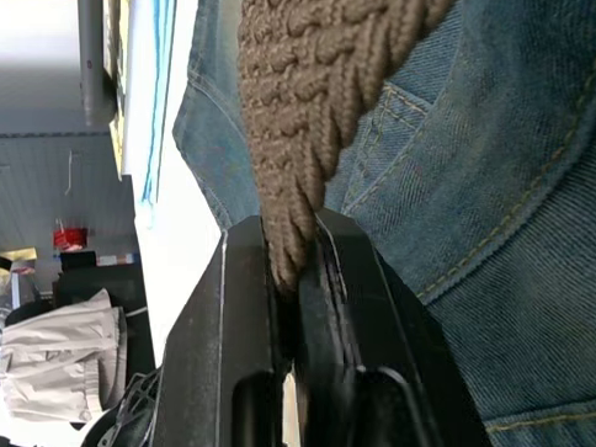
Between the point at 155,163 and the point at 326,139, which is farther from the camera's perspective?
the point at 155,163

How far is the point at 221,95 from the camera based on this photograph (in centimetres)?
31.8

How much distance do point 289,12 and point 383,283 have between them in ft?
0.14

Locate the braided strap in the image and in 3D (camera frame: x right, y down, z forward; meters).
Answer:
(351, 47), at (0.007, -0.023, 0.061)

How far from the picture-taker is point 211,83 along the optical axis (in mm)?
331

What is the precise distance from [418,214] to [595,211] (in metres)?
0.05

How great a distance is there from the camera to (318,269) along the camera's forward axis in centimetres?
7.2

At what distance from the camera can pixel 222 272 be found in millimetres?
71

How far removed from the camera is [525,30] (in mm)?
106

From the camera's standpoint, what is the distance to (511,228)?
119 mm

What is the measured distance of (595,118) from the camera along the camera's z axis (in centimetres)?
9.9

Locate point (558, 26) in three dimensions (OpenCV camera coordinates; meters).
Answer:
(0.054, -0.041, 0.101)

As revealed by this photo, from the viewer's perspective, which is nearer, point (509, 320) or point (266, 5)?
point (266, 5)

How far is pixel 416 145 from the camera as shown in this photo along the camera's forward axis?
14.3cm

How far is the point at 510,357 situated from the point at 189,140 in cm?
30.3

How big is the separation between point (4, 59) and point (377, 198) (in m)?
0.93

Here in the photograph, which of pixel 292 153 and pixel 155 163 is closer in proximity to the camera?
pixel 292 153

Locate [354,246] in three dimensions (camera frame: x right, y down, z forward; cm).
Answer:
(0.9, 0.4, 7.8)
